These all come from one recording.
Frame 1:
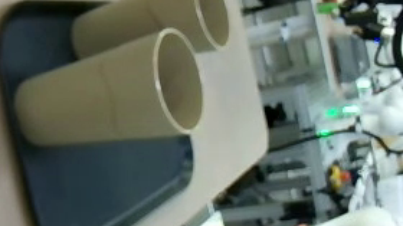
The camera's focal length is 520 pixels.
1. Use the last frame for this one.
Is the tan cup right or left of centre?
left
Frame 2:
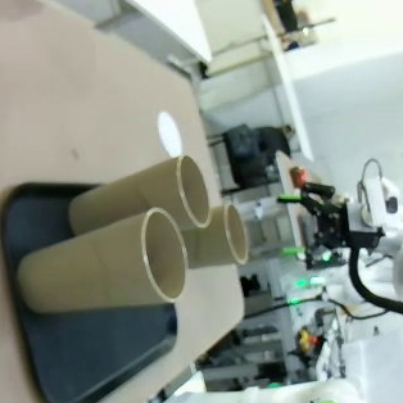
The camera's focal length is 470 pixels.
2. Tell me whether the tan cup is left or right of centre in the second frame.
left
